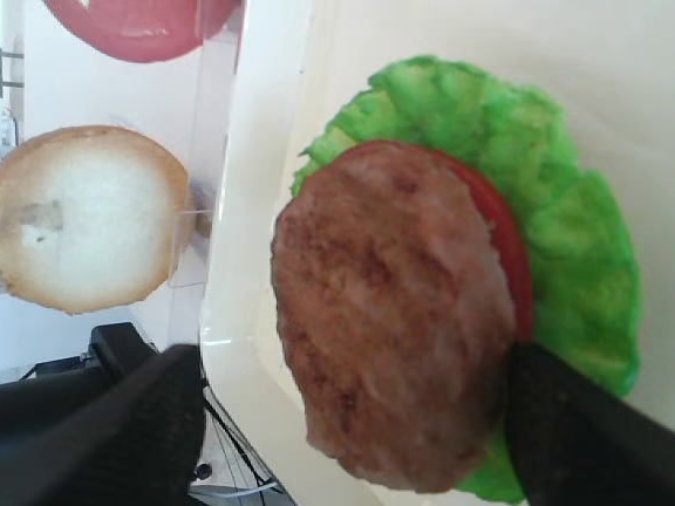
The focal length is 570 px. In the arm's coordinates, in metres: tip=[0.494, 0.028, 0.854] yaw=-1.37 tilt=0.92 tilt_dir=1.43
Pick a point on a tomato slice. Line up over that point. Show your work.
Tomato slice: at (506, 239)
Where the gripper would land: (377, 373)
Error right in the picture ≈ 0.011 m
Error up in the picture ≈ 0.029 m
Picture right, in the arm's axes = (cos(yaw), sin(yaw)) = (cos(-1.37), sin(-1.37)) = (0.199, -0.980)
Picture up, in the arm's axes = (-sin(yaw), cos(yaw)) = (0.980, 0.199)
Move = error right × picture right + error up × picture up = 0.011 × (0.199, -0.980) + 0.029 × (0.980, 0.199) = (0.031, -0.005) m
Goal = tip + move = (0.494, 0.028) + (0.031, -0.005) = (0.525, 0.023) m
Distance to move = √(0.031² + (-0.005)²) = 0.031 m
Lined up to begin with (within 0.02 m)? 0.031 ≥ 0.02, so no
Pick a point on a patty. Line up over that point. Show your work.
Patty: at (389, 340)
Where the gripper would land: (377, 373)
Error right in the picture ≈ 0.003 m
Error up in the picture ≈ 0.008 m
Picture right, in the arm's axes = (cos(yaw), sin(yaw)) = (cos(-1.37), sin(-1.37)) = (0.199, -0.980)
Picture up, in the arm's axes = (-sin(yaw), cos(yaw)) = (0.980, 0.199)
Move = error right × picture right + error up × picture up = 0.003 × (0.199, -0.980) + 0.008 × (0.980, 0.199) = (0.008, -0.001) m
Goal = tip + move = (0.494, 0.028) + (0.008, -0.001) = (0.502, 0.027) m
Distance to move = √(0.008² + (-0.001)²) = 0.008 m
Lined up to begin with (within 0.02 m)? 0.008 < 0.02, so yes
